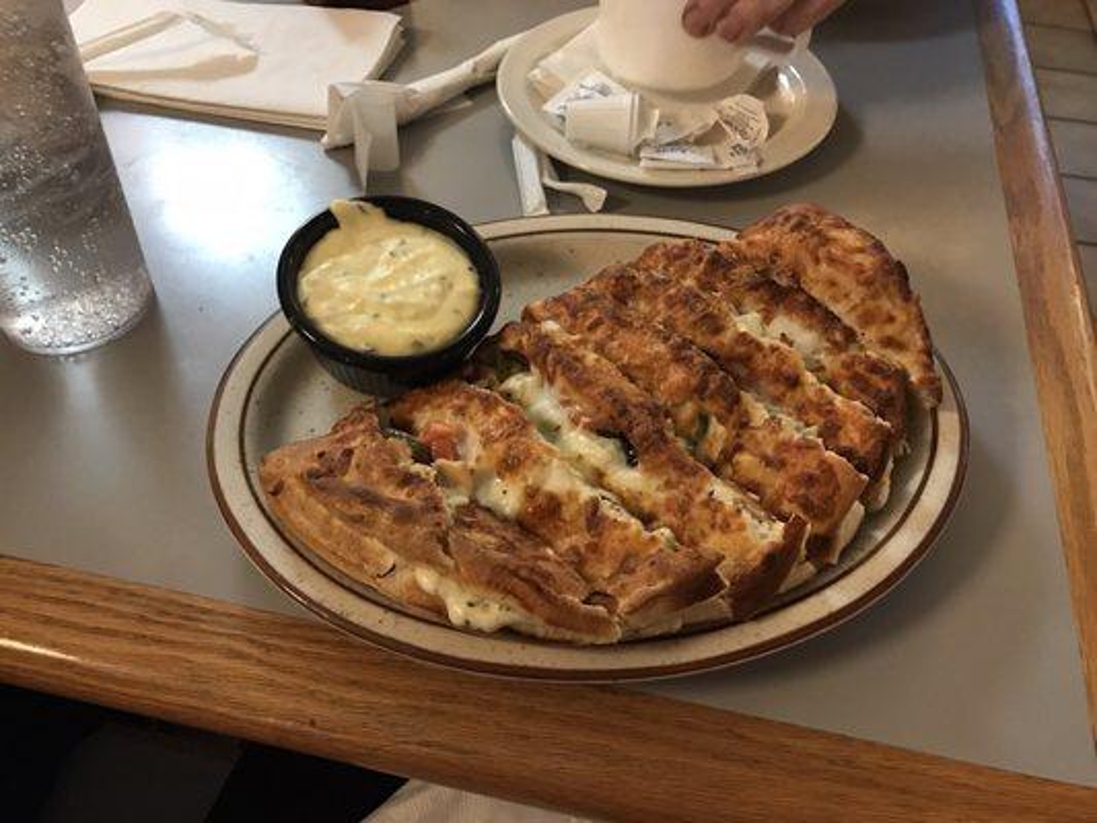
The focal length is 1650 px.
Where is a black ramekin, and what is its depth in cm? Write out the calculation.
Location: (379, 363)
Edge pixels: (291, 324), (499, 280)
Size in the image = sqrt((499 - 291)^2 + (324 - 280)^2) = 213 px
Real size: about 8.1 cm
Distance from the camera = focal length * real size / size in the image = 1650 * 8.1 / 213 = 62.7 cm
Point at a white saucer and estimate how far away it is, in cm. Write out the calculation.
Location: (776, 87)
Edge pixels: (501, 95), (830, 128)
Size in the image = sqrt((830 - 501)^2 + (128 - 95)^2) = 331 px
Real size: about 16.6 cm
Distance from the camera = focal length * real size / size in the image = 1650 * 16.6 / 331 = 82.7 cm
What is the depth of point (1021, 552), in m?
0.610
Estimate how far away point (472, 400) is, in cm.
60.8
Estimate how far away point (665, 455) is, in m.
0.585
